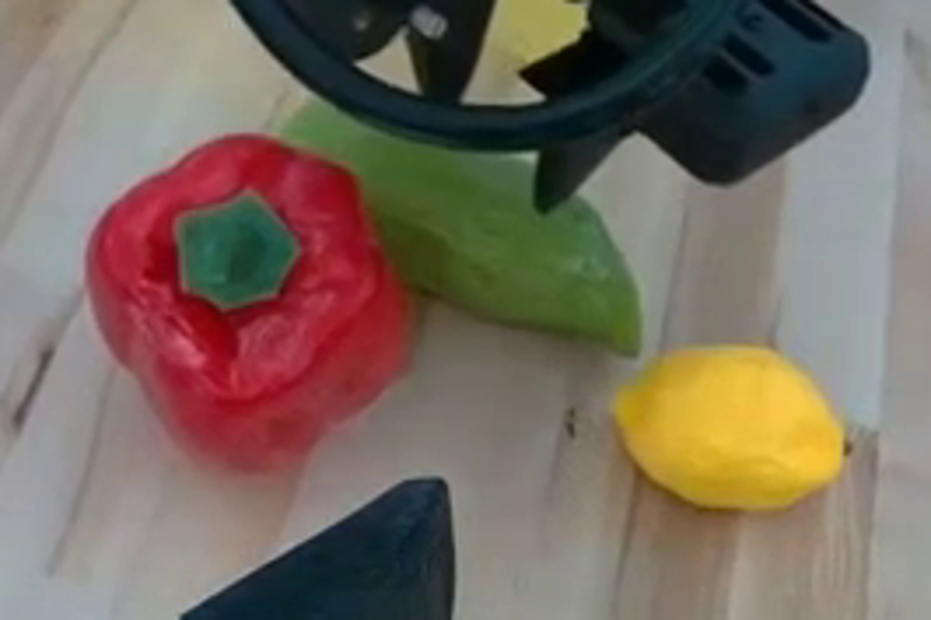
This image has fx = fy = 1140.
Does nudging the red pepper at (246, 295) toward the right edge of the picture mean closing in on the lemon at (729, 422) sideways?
Yes.
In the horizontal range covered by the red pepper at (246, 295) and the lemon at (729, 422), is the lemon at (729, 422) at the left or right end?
Right.
